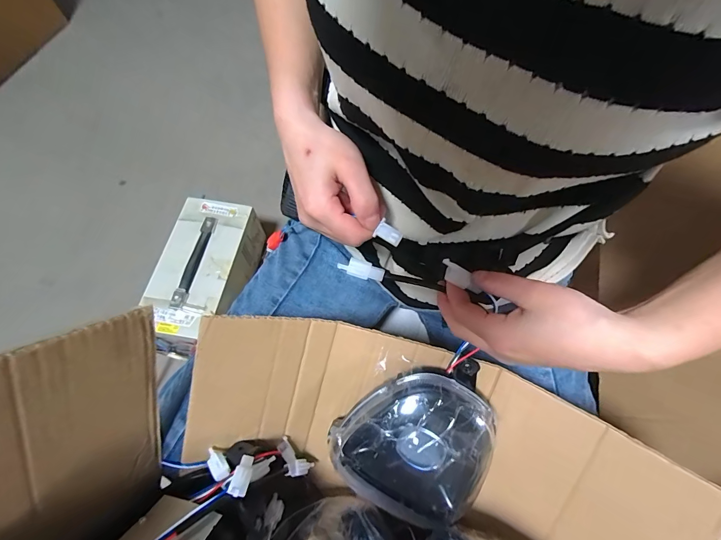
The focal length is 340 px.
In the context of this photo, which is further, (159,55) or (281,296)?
(159,55)

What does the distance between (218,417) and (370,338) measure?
0.149 meters

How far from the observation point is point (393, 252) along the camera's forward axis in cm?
33.6

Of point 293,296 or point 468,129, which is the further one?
point 293,296

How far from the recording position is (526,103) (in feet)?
0.477

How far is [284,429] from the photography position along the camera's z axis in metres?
0.332

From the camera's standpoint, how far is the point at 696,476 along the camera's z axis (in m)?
0.228

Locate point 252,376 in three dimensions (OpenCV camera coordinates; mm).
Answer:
(-94, 93, 297)

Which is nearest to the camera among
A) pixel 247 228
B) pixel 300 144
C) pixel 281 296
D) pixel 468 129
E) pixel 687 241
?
pixel 468 129

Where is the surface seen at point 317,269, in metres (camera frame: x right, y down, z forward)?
(-0.048, -0.001, 0.384)

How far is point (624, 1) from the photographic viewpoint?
11.9 centimetres

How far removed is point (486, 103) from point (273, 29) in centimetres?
21.1

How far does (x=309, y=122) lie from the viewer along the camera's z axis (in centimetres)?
23.9

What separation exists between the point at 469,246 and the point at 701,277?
0.143 metres

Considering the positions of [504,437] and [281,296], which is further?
[281,296]

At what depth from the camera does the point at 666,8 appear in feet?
0.373

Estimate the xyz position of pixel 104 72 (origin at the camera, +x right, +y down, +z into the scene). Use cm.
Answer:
(-89.5, -69.2, 119.7)

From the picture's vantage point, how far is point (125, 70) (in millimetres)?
1261

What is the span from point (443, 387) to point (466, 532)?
0.126m

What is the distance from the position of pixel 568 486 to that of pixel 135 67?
67.77 inches

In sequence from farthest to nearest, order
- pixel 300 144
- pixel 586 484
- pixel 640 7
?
pixel 586 484, pixel 300 144, pixel 640 7

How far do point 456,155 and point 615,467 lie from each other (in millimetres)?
263

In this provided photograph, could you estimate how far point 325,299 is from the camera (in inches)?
14.98
